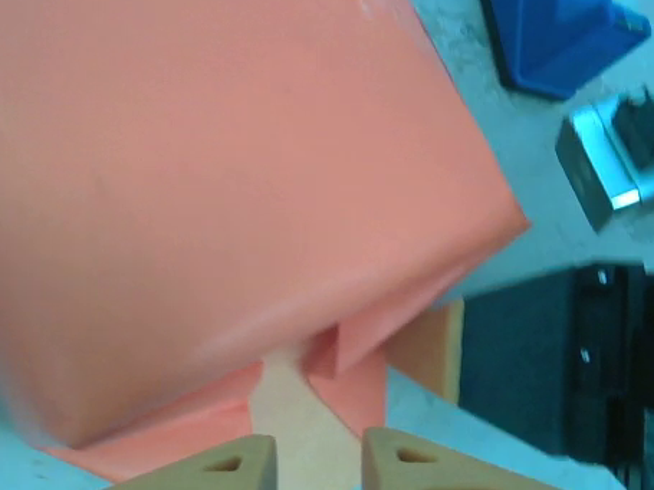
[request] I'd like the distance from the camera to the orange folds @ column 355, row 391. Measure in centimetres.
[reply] 22.1 centimetres
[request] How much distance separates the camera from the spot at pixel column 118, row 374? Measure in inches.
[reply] 4.3 inches
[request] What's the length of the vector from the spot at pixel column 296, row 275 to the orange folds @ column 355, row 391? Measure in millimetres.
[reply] 101 millimetres
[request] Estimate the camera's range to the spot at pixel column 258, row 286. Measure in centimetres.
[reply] 12.9 centimetres
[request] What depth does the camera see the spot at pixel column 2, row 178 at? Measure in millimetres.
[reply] 108 millimetres
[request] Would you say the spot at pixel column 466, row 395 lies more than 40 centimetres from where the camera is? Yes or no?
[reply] no
